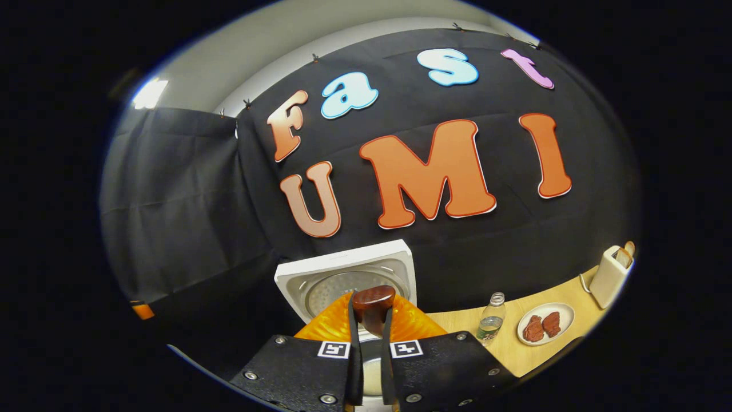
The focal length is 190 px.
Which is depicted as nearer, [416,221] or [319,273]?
[319,273]

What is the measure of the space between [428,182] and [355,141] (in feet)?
0.89

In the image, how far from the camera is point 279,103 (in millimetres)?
677

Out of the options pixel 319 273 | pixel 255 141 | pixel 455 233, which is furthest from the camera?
pixel 255 141

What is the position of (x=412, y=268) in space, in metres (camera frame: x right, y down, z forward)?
(0.068, 0.101, 0.262)

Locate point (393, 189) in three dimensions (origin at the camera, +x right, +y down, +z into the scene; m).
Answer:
(0.074, -0.070, 0.524)

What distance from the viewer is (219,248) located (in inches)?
22.17

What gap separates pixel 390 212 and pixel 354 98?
18.22 inches

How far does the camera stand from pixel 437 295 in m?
0.53

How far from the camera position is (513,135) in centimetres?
35.8

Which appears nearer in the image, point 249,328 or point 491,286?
point 491,286

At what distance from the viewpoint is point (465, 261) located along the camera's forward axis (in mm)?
479

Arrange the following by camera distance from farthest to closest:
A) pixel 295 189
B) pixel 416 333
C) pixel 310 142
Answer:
pixel 295 189 > pixel 310 142 > pixel 416 333

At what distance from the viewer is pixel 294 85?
24.74 inches

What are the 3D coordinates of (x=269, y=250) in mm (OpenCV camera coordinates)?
(-501, 235, 824)

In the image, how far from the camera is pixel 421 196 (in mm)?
496

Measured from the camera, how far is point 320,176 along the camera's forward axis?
0.63 metres

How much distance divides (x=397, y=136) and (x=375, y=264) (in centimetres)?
41.5

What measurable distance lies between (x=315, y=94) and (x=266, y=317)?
3.733 feet

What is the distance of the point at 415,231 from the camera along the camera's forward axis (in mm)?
528

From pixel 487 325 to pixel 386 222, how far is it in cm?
43.5

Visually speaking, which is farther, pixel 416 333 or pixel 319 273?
pixel 319 273

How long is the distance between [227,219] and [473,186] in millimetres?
957
